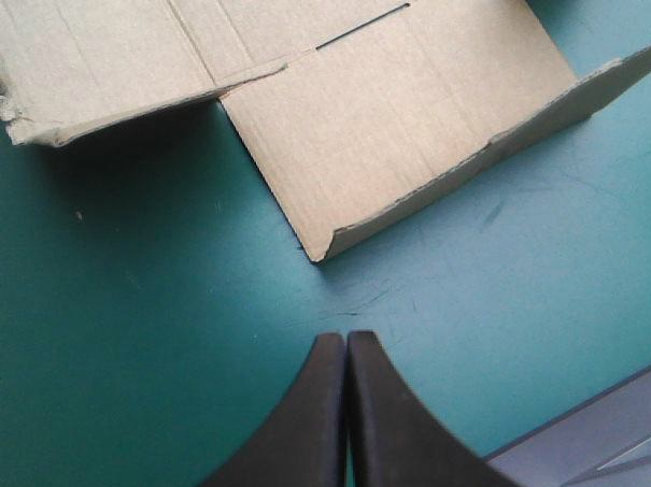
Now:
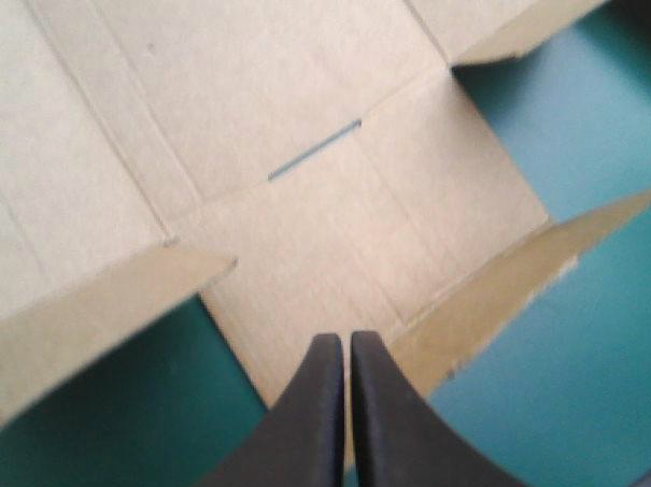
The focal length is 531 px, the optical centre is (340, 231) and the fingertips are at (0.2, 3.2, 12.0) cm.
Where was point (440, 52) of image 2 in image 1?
out of view
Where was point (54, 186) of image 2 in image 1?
[119, 33]
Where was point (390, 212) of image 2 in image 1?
[432, 85]
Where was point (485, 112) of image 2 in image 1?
[535, 5]
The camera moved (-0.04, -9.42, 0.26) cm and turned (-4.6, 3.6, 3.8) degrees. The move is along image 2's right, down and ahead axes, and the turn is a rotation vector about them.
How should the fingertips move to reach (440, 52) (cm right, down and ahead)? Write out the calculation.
Same point in image 1: out of view, so can't triangulate
Depth ~ 29.8 cm
Right of the camera = (x - centre x) * depth / focal length = (440 - 340) * 29.8 / 531 = 5.6 cm
Down from the camera = (y - centre y) * depth / focal length = (52 - 231) * 29.8 / 531 = -10.0 cm
Offset = (right, down, depth) - fingertips = (5.6, -10.0, 29.8) - (0.2, 3.2, 12.0) = (5.4, -13.2, 17.8) cm
If I closed now, would that point be between the fingertips? no
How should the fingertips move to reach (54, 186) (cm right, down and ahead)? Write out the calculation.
Same point in image 1: (119, 33)
Lens distortion: small
Without the rotation = (119, 33) rotated by (4.6, -3.6, -3.8) degrees = (55, -7)
Parallax in y = -7 - 186 = -193 px
Pixels from centre = -7 - 231 = -238 px
Depth = (focal length * move down - pixels from centre * move ahead) / parallax = (531 * (-9.42) - (-238) * 0.26) / (-193) = (-5002.02 - (-61.88)) / (-193) = -4940.14 / (-193) = 25.6 cm
Right of the camera ~ -13.6 cm
Down from the camera ~ -2.1 cm
Offset = (right, down, depth) - fingertips = (-13.6, -2.1, 25.6) - (0.2, 3.2, 12.0) = (-13.8, -5.3, 13.6) cm
If I closed now, would that point be between the fingertips? no
